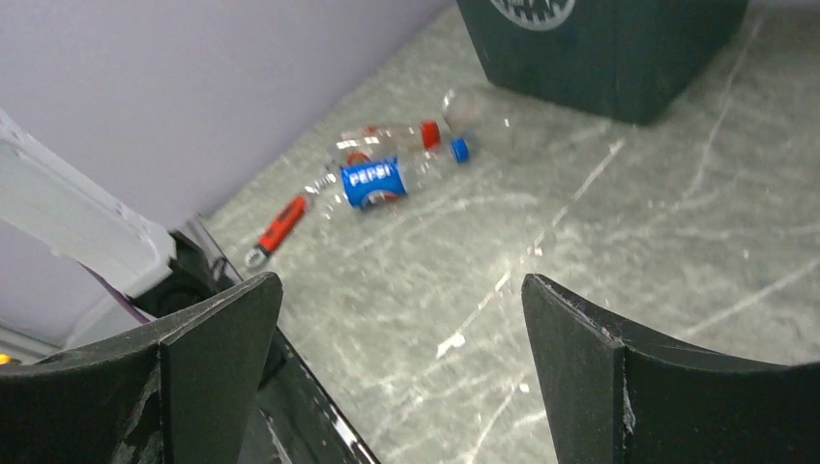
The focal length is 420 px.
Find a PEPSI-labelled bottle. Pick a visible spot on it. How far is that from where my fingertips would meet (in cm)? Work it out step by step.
Where the fingertips would meet: at (401, 283), depth ≈ 14.9 cm
PEPSI-labelled bottle: at (380, 181), depth ≈ 54.4 cm
Forward = object depth - fingertip depth = 54.4 - 14.9 = 39.5 cm
Right of the fingertips ≈ -4.2 cm
Down from the fingertips ≈ -8.2 cm
Distance = sqrt(forward^2 + right^2 + down^2) = sqrt(39.5^2 + (-4.2)^2 + (-8.2)^2) = 40.6 cm
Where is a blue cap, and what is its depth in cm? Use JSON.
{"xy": [459, 149], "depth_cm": 55.0}
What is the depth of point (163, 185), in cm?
67.3
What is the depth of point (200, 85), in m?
0.647
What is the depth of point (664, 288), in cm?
37.1
